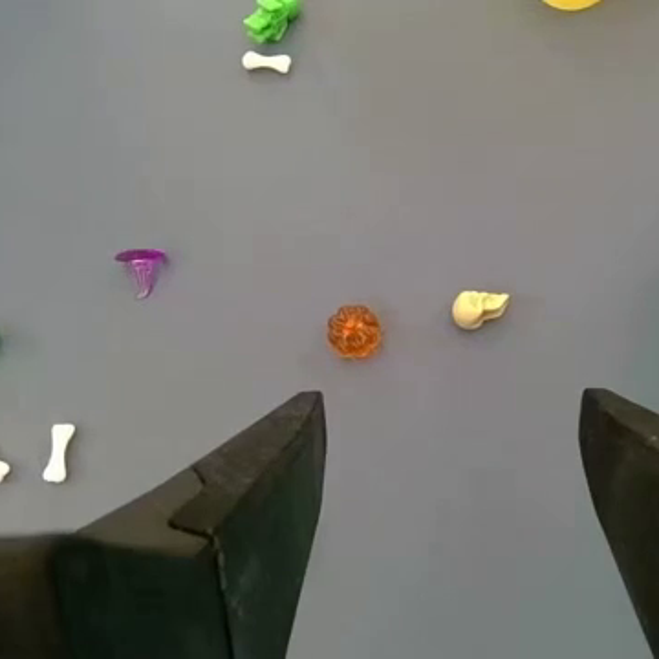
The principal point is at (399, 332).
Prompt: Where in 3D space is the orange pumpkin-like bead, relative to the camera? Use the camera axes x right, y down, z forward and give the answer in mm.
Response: (-19, 1, 259)

